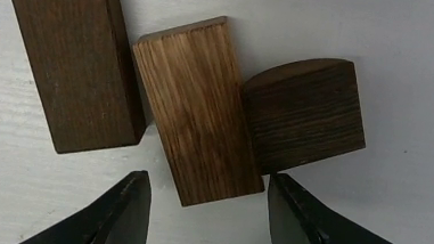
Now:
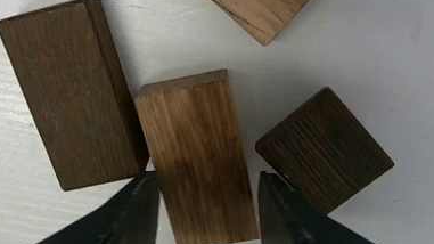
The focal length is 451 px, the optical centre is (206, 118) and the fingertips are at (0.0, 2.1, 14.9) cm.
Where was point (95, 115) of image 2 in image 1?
[96, 79]
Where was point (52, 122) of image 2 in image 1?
[53, 82]
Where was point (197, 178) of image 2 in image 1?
[199, 128]
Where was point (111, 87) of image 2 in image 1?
[114, 51]
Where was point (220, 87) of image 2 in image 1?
[219, 30]
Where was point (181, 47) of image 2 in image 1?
out of view
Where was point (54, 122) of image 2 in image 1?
[54, 82]
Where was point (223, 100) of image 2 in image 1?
[222, 44]
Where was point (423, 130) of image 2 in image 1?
[429, 75]
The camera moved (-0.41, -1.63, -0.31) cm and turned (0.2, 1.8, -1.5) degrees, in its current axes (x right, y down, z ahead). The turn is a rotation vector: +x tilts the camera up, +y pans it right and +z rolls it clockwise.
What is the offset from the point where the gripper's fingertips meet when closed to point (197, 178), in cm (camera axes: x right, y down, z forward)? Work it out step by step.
In image 1: (199, 128)
Lens distortion: small
Without the rotation = (199, 128) rotated by (-0.2, -1.8, 1.5) degrees = (185, 129)
Shift in y = 129 - 178 = -49 px
Pixels from centre = 129 - 118 = 11 px
Depth = (focal length * move down - pixels from centre * move ahead) / shift = (451 * (-1.63) - 11 * (-0.31)) / (-49) = (-735.13 - (-3.41)) / (-49) = -731.72 / (-49) = 14.9 cm
Right of the camera = (x - centre x) * depth / focal length = (197 - 206) * 14.9 / 451 = -0.3 cm
Down from the camera = (y - centre y) * depth / focal length = (178 - 118) * 14.9 / 451 = 2.0 cm
Offset = (right, down, depth) - fingertips = (-0.3, 2.0, 14.9) - (0.0, 2.1, 14.9) = (-0.3, -0.1, 0.0) cm
Is that point where the fingertips would close? yes
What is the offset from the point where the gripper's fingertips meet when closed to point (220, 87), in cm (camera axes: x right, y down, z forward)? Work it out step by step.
In image 1: (219, 30)
Lens distortion: small
Without the rotation = (219, 30) rotated by (-0.2, -1.8, 1.5) degrees = (207, 32)
Shift in y = 32 - 87 = -55 px
Pixels from centre = 32 - 118 = -86 px
Depth = (focal length * move down - pixels from centre * move ahead) / shift = (451 * (-1.63) - (-86) * (-0.31)) / (-55) = (-735.13 - 26.66) / (-55) = -761.79 / (-55) = 13.9 cm
Right of the camera = (x - centre x) * depth / focal length = (220 - 206) * 13.9 / 451 = 0.4 cm
Down from the camera = (y - centre y) * depth / focal length = (87 - 118) * 13.9 / 451 = -1.0 cm
Offset = (right, down, depth) - fingertips = (0.4, -1.0, 13.9) - (0.0, 2.1, 14.9) = (0.4, -3.1, -1.0) cm
Is that point where the fingertips would close? no
